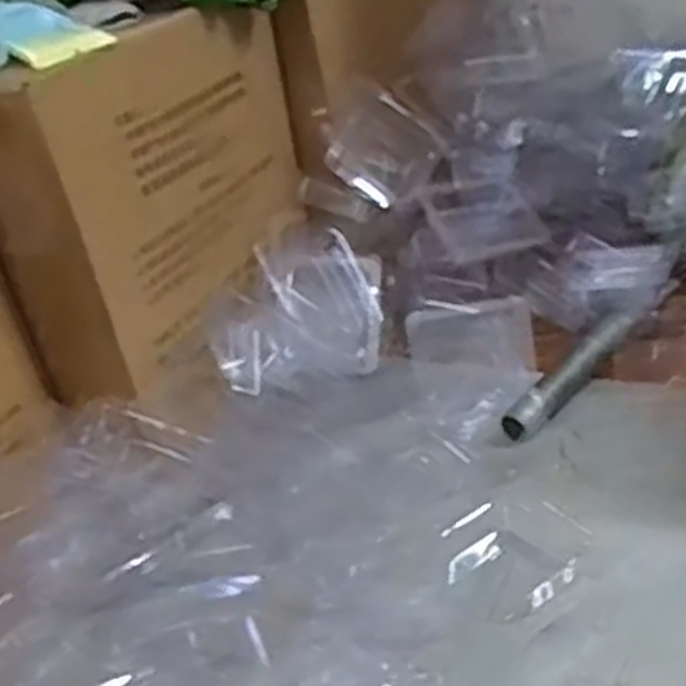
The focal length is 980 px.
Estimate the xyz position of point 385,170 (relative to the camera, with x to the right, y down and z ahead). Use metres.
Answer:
(0.040, -0.140, 0.867)

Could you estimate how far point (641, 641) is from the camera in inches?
19.78

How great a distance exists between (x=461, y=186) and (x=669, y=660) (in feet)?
1.57

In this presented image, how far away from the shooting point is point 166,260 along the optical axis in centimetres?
73.3

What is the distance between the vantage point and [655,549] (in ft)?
1.87

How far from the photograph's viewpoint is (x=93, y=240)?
26.07 inches

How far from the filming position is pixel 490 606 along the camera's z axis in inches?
21.60

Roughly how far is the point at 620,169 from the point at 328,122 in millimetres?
264

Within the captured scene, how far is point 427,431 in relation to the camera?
28.25 inches

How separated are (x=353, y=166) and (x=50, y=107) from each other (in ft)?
0.90

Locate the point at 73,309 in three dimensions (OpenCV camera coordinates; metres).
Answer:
(-0.173, -0.017, 0.681)

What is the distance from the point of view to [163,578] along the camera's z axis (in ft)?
1.94

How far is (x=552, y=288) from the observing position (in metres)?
0.80

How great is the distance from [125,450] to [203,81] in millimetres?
293

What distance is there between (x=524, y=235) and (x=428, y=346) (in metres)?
0.13

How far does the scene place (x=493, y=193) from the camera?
854 millimetres

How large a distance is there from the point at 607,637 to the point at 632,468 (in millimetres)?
161

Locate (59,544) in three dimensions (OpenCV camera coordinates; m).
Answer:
(-0.175, 0.128, 0.624)
